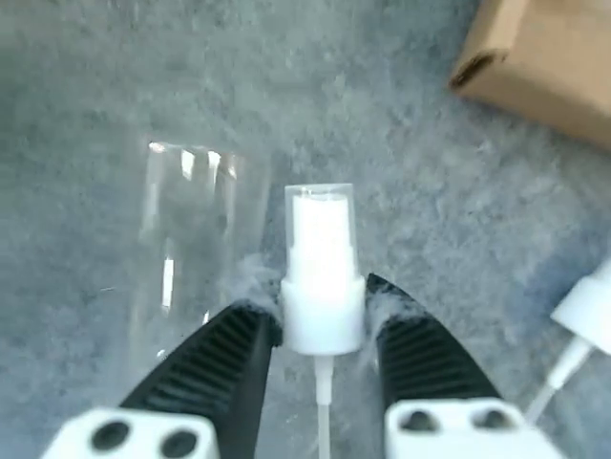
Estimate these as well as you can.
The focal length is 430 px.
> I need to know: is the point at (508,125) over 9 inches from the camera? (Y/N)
N
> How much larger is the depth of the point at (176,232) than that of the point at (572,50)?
1.2 inches
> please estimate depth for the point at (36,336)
6.8 inches
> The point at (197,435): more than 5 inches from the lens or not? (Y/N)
N
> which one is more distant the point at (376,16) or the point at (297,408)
The point at (297,408)
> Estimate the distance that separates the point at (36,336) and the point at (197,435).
5.2 inches
